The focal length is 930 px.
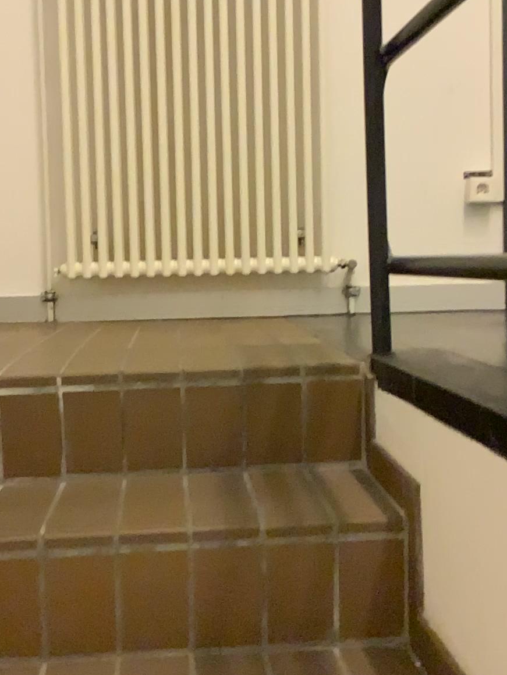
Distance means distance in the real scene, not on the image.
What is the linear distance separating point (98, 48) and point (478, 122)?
112 centimetres

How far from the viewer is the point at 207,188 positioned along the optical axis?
105 inches

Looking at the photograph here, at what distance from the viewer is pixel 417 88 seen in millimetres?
2658

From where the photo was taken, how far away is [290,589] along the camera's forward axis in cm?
138

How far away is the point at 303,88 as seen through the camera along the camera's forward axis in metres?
2.65

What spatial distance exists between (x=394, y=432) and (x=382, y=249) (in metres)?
0.32

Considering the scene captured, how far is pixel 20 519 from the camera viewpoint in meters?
1.38

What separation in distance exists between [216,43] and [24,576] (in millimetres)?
1752

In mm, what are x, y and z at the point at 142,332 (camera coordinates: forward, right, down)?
(2025, -244, -13)

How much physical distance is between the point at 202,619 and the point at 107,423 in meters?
0.39

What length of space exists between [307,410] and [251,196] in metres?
1.20

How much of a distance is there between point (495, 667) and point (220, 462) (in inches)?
26.7

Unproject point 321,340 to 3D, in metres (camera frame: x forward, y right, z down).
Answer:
(1.96, 0.14, 0.01)

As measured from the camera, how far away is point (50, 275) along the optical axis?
9.04ft

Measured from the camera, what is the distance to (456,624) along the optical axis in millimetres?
1180

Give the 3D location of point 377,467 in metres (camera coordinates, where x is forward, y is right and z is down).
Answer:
(1.58, 0.21, 0.22)

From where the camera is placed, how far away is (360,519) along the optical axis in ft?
4.56

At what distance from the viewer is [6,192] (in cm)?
274
